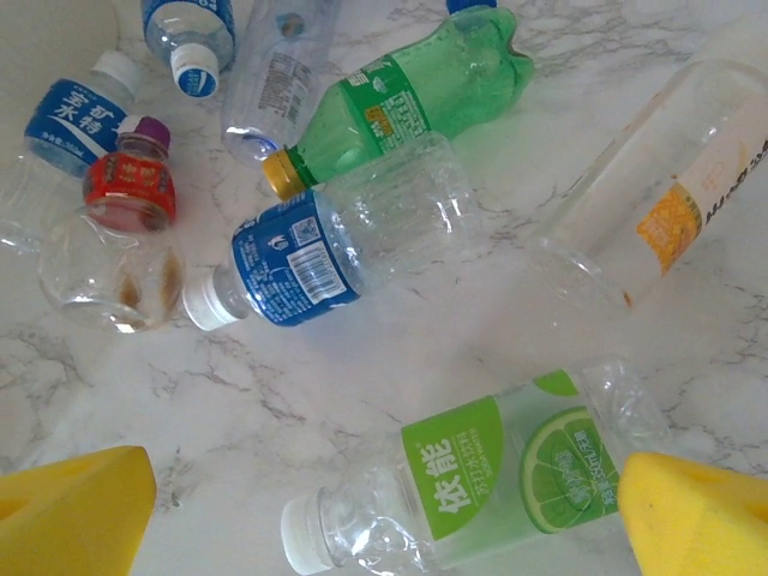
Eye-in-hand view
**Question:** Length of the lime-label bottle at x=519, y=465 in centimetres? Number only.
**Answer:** 16.4

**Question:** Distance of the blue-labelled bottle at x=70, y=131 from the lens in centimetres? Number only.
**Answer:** 30.4

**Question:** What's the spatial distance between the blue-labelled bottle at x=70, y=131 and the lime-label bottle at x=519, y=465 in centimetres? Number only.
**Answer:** 33.2

